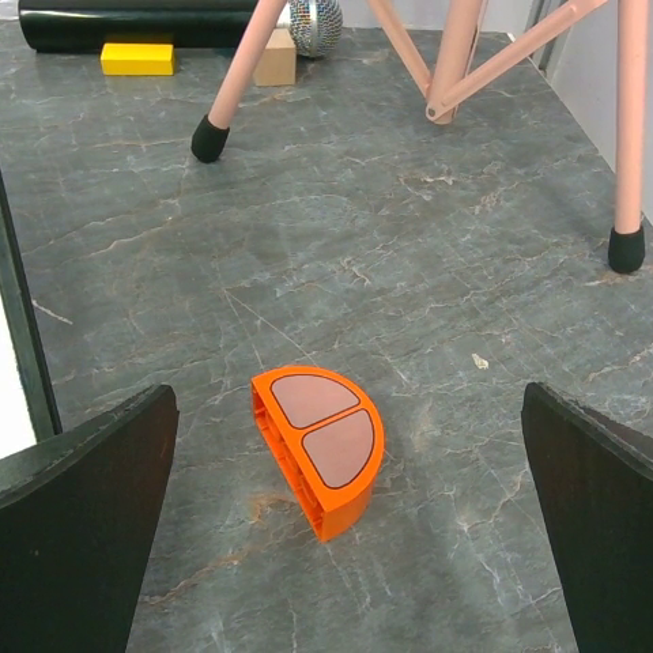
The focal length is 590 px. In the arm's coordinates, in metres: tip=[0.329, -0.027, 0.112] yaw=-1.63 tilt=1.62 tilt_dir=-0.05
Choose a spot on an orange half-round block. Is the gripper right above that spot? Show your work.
Orange half-round block: at (320, 449)
Where the gripper would land: (330, 528)
Error right in the image ≈ -0.005 m
Error up in the image ≈ 0.025 m
Image right, in the arm's axes = (cos(yaw), sin(yaw)) = (cos(-1.63), sin(-1.63)) = (-0.059, -0.998)
Image up, in the arm's axes = (-sin(yaw), cos(yaw)) = (0.998, -0.059)
Move = error right × image right + error up × image up = -0.005 × (-0.059, -0.998) + 0.025 × (0.998, -0.059) = (0.025, 0.004) m
Goal = tip + move = (0.329, -0.027) + (0.025, 0.004) = (0.354, -0.023) m
Length of the move = √(0.025² + 0.004²) = 0.025 m
Lined up (within 0.02 m)? 0.025 ≥ 0.02, so no
